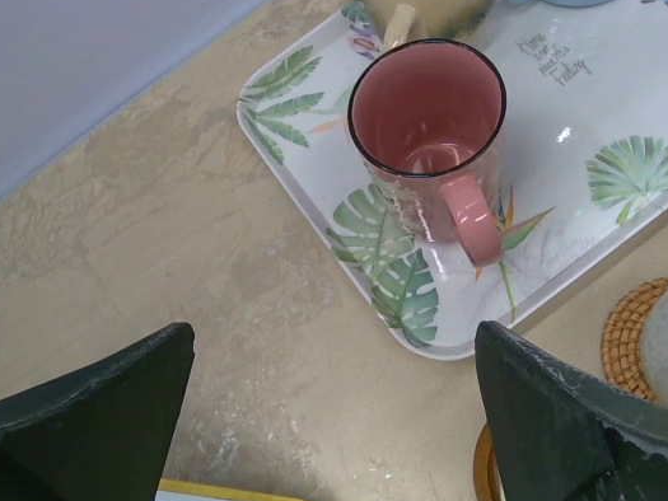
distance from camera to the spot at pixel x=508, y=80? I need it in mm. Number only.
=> 390
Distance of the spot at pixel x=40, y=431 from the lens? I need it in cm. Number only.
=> 8
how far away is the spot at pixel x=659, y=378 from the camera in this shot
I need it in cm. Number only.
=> 26
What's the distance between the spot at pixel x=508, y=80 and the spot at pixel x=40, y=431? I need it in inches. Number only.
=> 16
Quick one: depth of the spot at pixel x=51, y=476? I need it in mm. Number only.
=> 81
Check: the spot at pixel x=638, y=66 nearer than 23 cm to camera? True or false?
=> false
